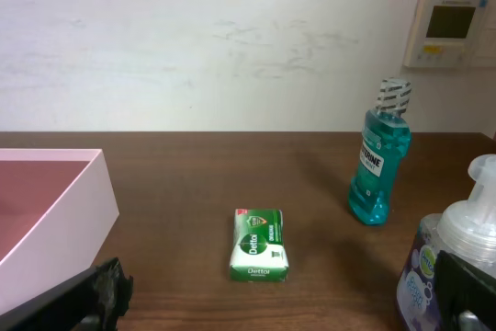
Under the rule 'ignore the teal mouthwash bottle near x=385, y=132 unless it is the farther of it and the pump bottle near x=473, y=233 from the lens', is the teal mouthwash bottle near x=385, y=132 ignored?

No

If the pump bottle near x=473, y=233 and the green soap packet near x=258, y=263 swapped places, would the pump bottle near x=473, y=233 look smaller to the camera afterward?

Yes

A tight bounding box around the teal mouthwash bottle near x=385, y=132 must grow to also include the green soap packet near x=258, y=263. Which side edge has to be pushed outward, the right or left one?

Left

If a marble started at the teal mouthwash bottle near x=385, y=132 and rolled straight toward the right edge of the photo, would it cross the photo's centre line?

No

